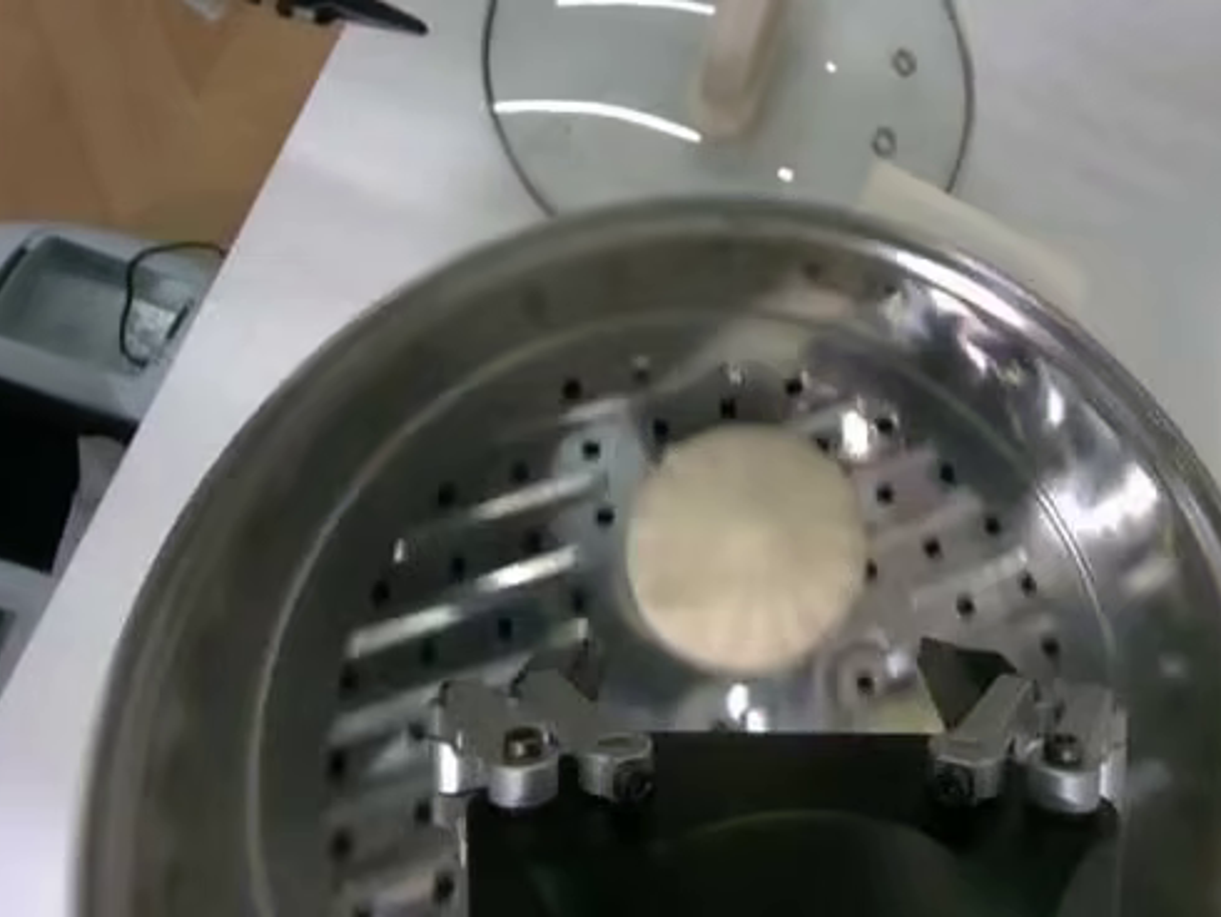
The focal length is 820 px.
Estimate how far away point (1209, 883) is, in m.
0.214
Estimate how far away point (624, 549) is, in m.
0.271
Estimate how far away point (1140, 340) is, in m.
0.479
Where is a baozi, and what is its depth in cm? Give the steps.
Pixel: (743, 551)
Edges: (728, 677), (752, 421)
Span in pixels = √((752 − 728)² + (677 − 421)²) = 257 px
Real span ≈ 8.0 cm
Distance = focal length × real span / span in pixels = 820 × 8.0 / 257 = 25.5 cm
